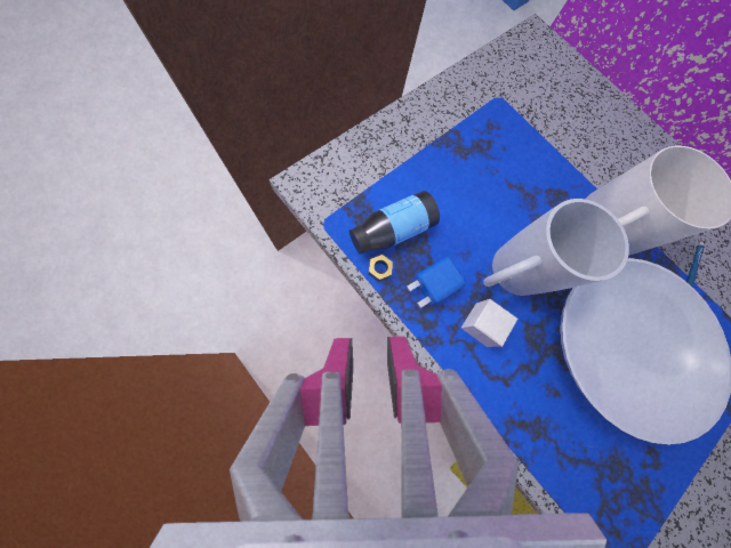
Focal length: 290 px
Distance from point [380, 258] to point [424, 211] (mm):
71 mm
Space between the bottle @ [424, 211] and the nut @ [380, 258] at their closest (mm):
6 mm
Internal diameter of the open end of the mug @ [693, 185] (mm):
94 mm
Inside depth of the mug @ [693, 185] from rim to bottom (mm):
84 mm
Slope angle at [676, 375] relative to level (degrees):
36°
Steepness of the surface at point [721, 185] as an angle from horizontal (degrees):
90°
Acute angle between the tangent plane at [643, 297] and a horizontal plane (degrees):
37°
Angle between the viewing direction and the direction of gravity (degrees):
15°
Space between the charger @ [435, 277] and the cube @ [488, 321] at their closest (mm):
26 mm
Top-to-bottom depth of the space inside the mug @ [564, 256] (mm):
102 mm
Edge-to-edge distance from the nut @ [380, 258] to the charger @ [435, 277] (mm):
22 mm
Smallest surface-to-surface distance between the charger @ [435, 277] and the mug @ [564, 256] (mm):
19 mm
